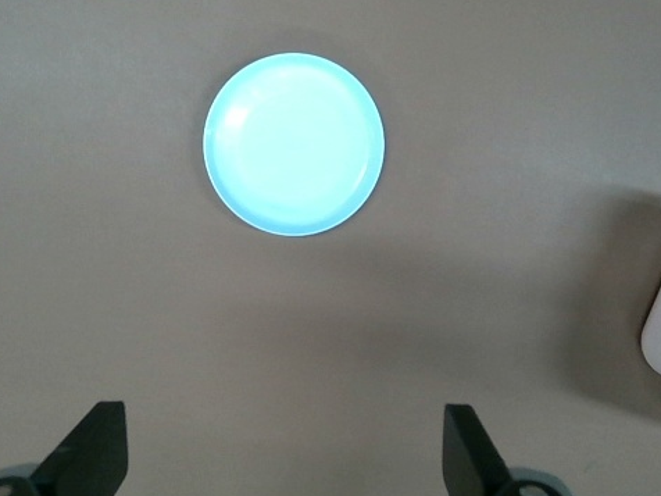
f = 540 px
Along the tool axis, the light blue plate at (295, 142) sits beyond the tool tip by 41 cm.
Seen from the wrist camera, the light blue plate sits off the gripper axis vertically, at 12 cm up.
